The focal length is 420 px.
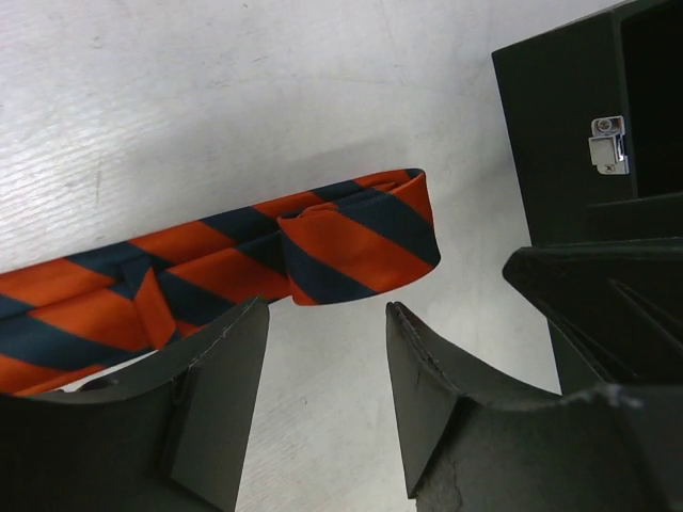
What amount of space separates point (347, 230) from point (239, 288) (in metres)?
0.07

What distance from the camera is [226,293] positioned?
8.17 inches

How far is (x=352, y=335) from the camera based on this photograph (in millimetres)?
256

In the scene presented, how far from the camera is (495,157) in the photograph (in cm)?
27.5

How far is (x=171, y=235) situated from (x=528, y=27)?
25.3 cm

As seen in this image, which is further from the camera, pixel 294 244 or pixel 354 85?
pixel 354 85

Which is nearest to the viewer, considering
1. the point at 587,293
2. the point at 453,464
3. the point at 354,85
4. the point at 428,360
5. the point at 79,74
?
the point at 453,464

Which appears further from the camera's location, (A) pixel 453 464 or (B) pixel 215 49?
(B) pixel 215 49

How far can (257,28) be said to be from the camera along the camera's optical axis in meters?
0.20

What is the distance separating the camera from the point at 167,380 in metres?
0.08

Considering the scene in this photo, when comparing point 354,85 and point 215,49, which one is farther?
point 354,85

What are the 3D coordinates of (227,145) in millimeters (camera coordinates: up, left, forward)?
(57, 55, 205)

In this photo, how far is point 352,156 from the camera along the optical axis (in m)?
0.23

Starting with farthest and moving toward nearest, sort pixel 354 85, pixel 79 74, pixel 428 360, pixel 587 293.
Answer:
pixel 354 85
pixel 79 74
pixel 587 293
pixel 428 360

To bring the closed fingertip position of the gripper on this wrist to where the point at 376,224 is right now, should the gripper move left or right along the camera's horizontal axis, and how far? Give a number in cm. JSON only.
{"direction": "right", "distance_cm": 2.1}

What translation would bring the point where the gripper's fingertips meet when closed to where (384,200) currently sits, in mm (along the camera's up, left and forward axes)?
(44, -25, 35)

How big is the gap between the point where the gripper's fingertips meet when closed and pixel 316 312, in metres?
0.10

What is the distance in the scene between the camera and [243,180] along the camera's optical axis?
21.2cm

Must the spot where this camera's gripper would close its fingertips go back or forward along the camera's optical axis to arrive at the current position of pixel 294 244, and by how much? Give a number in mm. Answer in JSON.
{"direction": "forward", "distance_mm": 41}

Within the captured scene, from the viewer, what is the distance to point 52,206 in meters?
0.18

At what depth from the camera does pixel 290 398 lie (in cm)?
24.7

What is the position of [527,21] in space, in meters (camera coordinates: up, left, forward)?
(0.153, -0.120, 0.265)

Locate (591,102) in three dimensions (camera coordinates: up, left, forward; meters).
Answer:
(0.082, -0.131, 0.216)

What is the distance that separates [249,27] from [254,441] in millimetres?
221

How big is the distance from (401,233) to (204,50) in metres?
0.12

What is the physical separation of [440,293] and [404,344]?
0.587ft

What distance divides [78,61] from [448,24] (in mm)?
194
